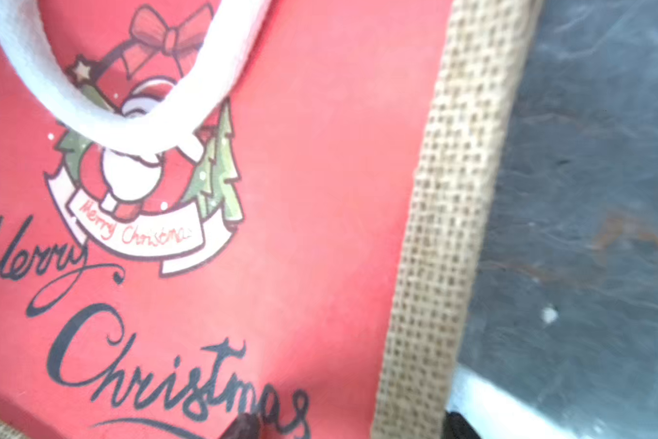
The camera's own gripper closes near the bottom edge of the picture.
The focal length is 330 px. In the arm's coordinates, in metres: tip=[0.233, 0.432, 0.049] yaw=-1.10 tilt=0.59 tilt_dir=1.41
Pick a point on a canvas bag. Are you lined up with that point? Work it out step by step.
Canvas bag: at (24, 371)
Spot straight below the gripper: (360, 418)
Offset right in the image ≈ -0.131 m
Offset up in the image ≈ -0.002 m
Image right, in the arm's axes = (cos(yaw), sin(yaw)) = (cos(-1.10), sin(-1.10)) = (0.454, -0.891)
Image up, in the arm's axes = (-sin(yaw), cos(yaw)) = (0.891, 0.454)
Move = offset right * image right + offset up * image up = -0.131 * (0.454, -0.891) + (-0.002) * (0.891, 0.454) = (-0.061, 0.116) m
Target = tip + move = (0.233, 0.432) + (-0.061, 0.116) = (0.172, 0.548) m
Length of the move = sqrt((-0.061)^2 + 0.116^2) = 0.131 m
Lined up (within 0.02 m)? 0.131 >= 0.02, so no
